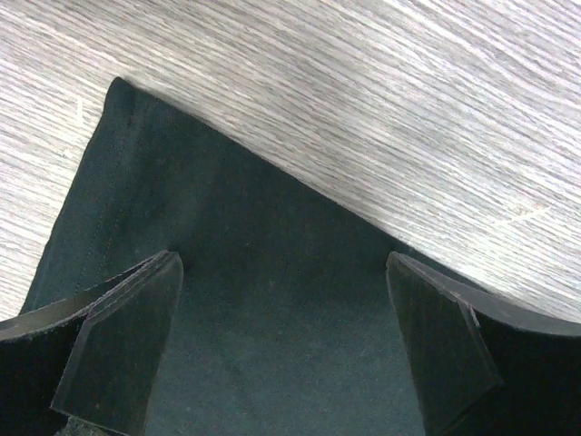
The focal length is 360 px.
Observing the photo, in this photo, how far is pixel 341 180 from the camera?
14.6 centimetres

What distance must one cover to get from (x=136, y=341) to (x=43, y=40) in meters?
0.11

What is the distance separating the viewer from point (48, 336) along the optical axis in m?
0.07

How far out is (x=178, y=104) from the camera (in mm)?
137

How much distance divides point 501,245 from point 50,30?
19.9 cm

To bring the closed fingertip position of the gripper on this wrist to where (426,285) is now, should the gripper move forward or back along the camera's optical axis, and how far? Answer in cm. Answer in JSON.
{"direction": "back", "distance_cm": 3.8}

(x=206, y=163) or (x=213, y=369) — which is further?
(x=213, y=369)

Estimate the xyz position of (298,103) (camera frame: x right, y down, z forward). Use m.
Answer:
(0.003, -0.045, 0.138)

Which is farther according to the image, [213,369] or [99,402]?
[213,369]

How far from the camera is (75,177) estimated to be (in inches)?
5.53

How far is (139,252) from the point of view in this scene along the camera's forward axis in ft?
0.49

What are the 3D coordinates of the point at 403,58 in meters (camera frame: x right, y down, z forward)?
(0.043, -0.062, 0.135)

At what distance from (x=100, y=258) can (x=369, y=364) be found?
0.421 ft

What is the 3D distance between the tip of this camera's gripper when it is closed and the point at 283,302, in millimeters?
19

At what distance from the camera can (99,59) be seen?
0.13 metres

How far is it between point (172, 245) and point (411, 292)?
0.10 metres

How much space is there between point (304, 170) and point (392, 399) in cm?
11.6

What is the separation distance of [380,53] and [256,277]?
0.336 ft

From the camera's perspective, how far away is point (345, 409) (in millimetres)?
170

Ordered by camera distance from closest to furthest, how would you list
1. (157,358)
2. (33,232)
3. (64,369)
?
(64,369) < (157,358) < (33,232)

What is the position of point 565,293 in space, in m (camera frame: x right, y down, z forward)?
(0.125, 0.034, 0.161)

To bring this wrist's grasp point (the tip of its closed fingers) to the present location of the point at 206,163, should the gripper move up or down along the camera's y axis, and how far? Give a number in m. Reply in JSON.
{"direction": "up", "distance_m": 0.040}

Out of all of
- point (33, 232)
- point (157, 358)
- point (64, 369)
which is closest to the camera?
point (64, 369)

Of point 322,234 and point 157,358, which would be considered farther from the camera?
point 322,234

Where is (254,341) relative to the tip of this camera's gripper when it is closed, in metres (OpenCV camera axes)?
(-0.013, 0.037, 0.012)

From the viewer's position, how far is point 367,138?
14.2 centimetres

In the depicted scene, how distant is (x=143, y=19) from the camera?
0.424ft
